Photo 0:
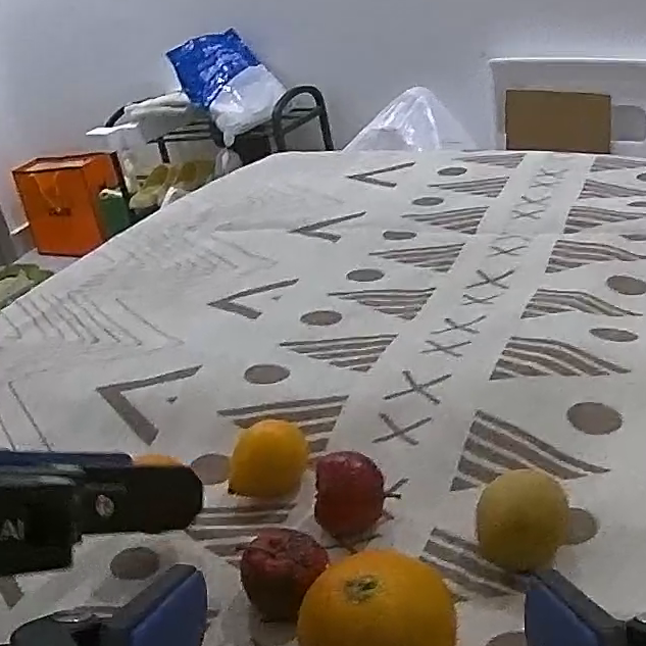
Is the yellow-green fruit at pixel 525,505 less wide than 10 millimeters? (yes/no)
No
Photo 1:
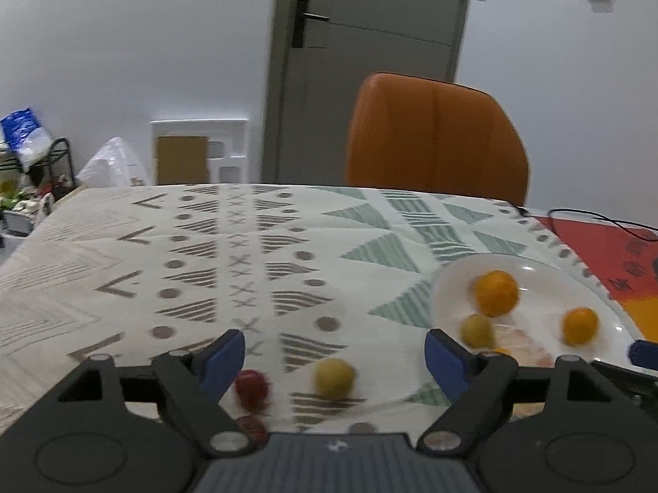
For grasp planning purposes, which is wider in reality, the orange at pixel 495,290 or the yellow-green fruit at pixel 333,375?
orange
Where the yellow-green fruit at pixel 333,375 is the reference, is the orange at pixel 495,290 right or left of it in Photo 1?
right
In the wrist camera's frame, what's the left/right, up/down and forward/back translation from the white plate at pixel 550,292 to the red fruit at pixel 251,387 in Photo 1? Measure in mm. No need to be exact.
left: 262 / down: 40 / back: 111
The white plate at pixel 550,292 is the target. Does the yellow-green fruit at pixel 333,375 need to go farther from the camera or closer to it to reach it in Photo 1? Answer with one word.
farther
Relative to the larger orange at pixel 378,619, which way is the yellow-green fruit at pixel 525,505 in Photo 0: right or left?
right
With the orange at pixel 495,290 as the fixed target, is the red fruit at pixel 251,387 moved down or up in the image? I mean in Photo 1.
up
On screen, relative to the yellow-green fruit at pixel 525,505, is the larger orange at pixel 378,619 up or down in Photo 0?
down
